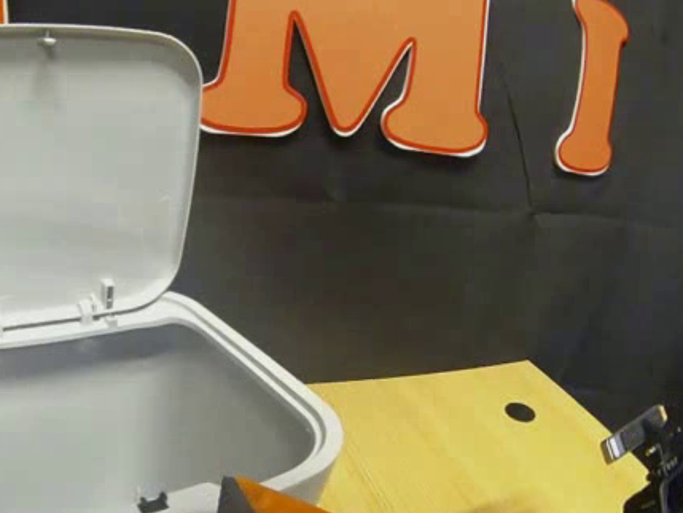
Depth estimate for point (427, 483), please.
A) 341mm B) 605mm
B
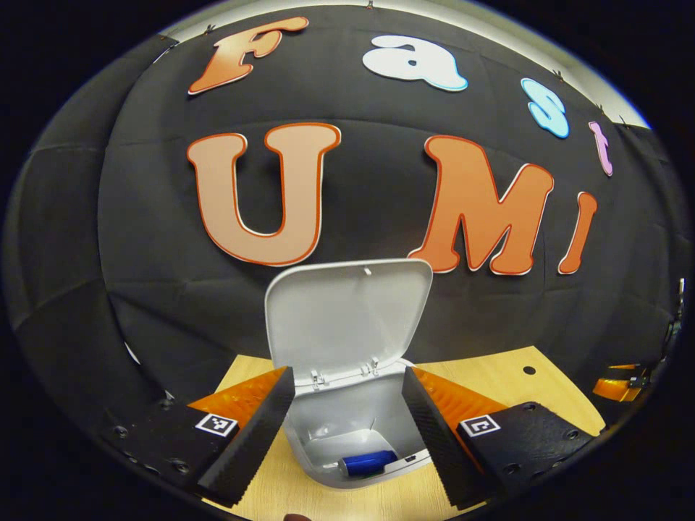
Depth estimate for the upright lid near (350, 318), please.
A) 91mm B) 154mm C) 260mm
C
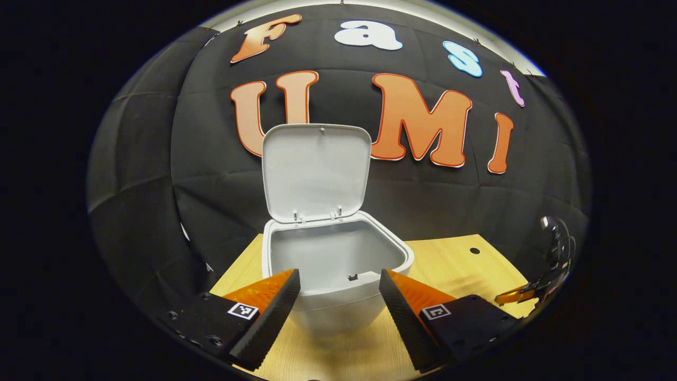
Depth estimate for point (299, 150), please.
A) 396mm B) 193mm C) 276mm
C
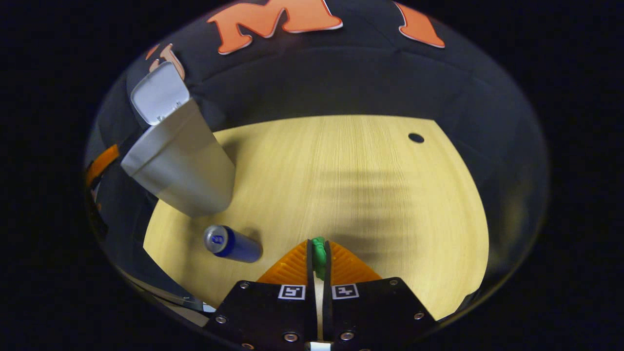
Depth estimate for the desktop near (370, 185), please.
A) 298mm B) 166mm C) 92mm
A
